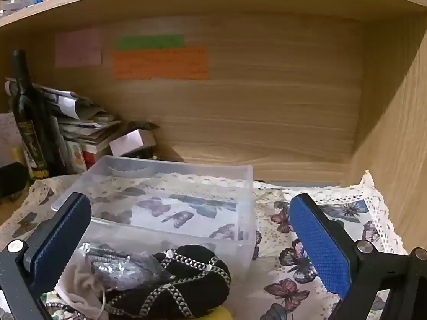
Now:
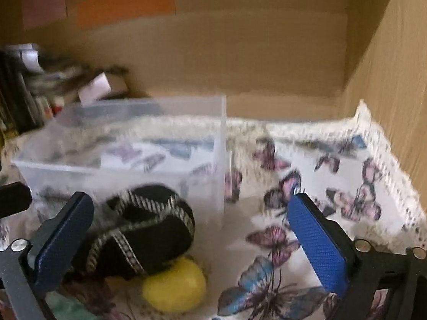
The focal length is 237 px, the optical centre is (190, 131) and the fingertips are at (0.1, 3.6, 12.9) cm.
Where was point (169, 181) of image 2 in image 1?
[198, 238]
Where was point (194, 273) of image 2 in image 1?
[227, 317]
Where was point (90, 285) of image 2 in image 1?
out of view
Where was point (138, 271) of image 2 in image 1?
[187, 316]
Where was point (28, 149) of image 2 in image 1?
[61, 194]
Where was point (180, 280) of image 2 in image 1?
out of view
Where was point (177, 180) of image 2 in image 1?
[205, 237]
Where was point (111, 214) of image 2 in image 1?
[159, 268]
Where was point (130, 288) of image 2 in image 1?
out of view
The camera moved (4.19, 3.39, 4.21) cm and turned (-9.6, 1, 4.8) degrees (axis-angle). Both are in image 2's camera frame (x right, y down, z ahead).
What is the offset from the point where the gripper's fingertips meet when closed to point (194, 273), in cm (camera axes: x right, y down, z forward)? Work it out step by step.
Match in image 1: (227, 317)
Lens distortion: too large to triangulate
Estimated depth ≈ 15.5 cm
Right of the camera ≈ 0.3 cm
Down from the camera ≈ 10.7 cm
From the fingertips = (right, down, depth) − fingertips = (0.3, 10.7, 15.5) − (0.1, 3.6, 12.9) = (0.2, 7.1, 2.6) cm
Between the fingers? no
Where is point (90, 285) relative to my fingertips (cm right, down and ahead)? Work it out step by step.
Match in image 1: out of view, so can't triangulate
Estimated depth ≈ 16.9 cm
Right of the camera ≈ -9.2 cm
Down from the camera ≈ 14.1 cm
From the fingertips = (right, down, depth) − fingertips = (-9.2, 14.1, 16.9) − (0.1, 3.6, 12.9) = (-9.3, 10.5, 4.0) cm
Between the fingers? no
